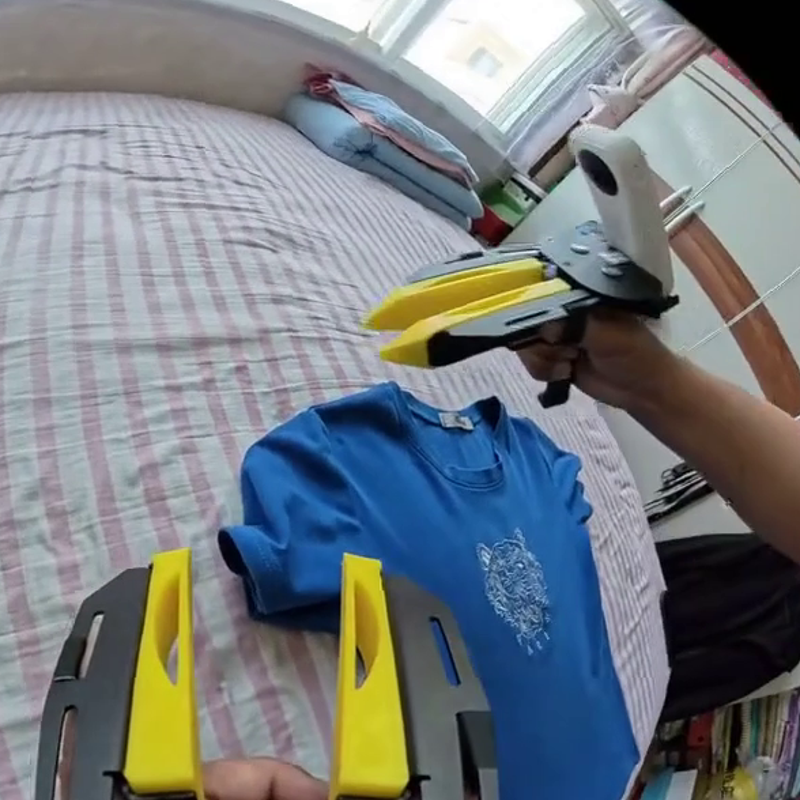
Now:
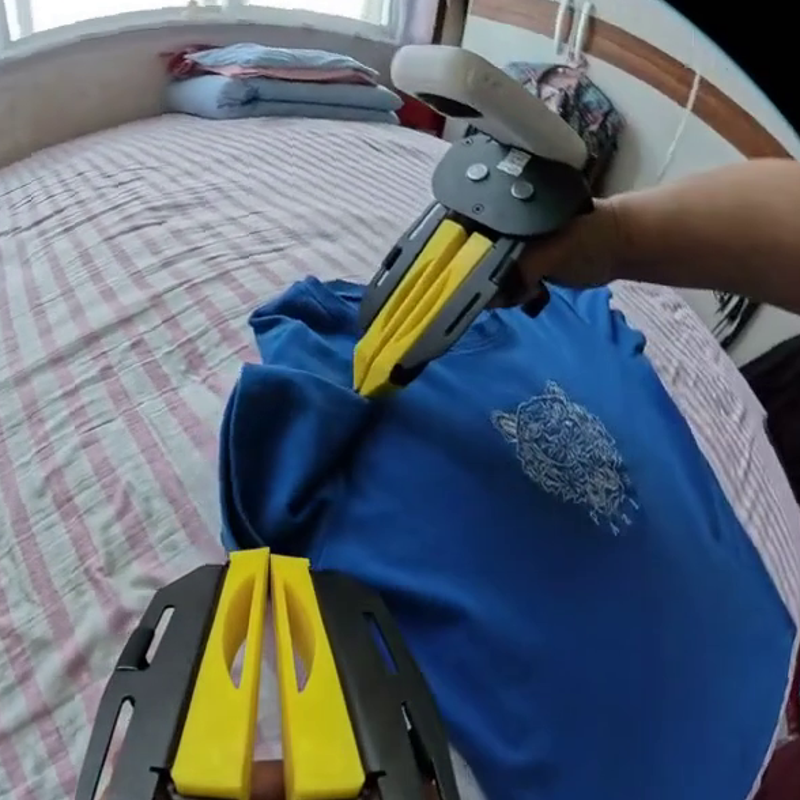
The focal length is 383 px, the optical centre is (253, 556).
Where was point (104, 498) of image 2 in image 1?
[196, 511]
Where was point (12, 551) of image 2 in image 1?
[94, 529]
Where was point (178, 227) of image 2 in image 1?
[290, 267]
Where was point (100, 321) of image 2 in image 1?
[211, 329]
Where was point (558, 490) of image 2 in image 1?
[503, 613]
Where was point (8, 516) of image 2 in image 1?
[93, 490]
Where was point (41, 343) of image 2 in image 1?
[150, 319]
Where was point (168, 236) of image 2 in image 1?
[280, 270]
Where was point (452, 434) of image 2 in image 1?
[451, 553]
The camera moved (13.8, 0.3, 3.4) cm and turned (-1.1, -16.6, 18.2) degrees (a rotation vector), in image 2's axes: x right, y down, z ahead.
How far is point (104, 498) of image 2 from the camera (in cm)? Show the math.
Match in image 1: (196, 511)
Lens distortion: too large to triangulate
Depth by eye ~ 26.2 cm
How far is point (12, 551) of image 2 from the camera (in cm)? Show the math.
Match in image 1: (94, 529)
Lens distortion: too large to triangulate
Depth by eye ~ 24.7 cm
